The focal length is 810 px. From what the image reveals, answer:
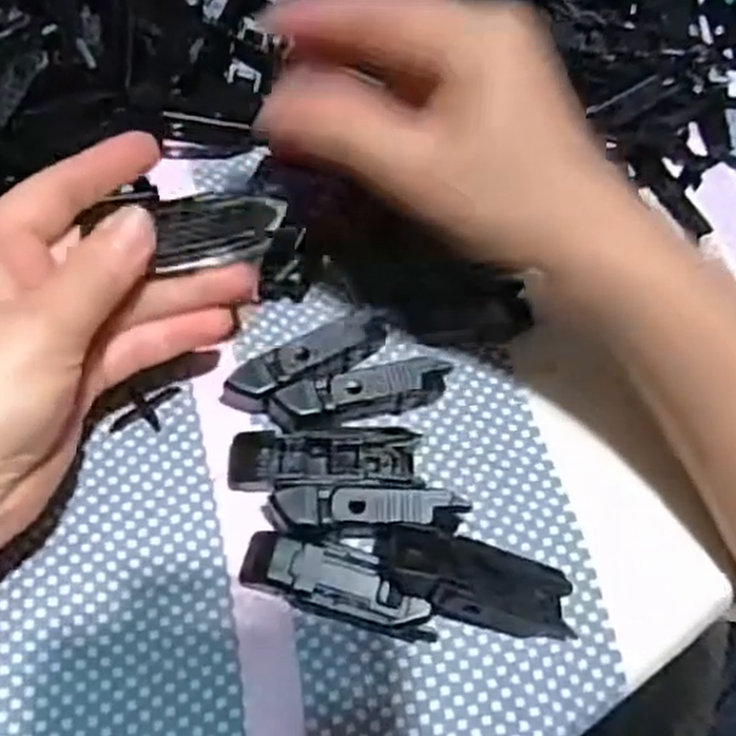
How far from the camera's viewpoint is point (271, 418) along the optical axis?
1.003 ft

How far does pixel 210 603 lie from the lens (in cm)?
27.9

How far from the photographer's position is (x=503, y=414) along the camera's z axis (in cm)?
31.5

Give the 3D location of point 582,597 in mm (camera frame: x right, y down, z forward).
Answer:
(74, 79, 287)

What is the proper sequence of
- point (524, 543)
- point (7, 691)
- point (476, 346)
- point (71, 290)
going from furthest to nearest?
point (476, 346) → point (524, 543) → point (7, 691) → point (71, 290)

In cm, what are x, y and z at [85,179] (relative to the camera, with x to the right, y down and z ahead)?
(-9.1, -6.0, 25.7)

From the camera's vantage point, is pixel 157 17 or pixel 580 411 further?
pixel 157 17

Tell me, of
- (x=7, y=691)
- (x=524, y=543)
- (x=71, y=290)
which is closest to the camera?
(x=71, y=290)

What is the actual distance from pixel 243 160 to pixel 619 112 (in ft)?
0.550

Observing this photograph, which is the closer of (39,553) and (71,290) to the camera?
(71,290)

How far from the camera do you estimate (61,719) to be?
0.260 meters

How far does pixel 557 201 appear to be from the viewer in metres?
0.241

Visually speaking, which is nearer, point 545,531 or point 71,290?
point 71,290

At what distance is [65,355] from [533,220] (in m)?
0.140

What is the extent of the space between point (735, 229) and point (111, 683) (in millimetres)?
312

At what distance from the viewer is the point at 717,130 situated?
0.380m

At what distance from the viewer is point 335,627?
0.909ft

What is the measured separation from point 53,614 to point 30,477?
7.2cm

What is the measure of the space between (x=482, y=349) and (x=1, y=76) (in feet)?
0.722

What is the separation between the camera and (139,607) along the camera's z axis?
277 mm

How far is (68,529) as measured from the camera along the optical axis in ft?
0.939

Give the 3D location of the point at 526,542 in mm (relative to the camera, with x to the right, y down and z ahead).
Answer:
(56, 61, 294)

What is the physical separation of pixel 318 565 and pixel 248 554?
1.08 inches
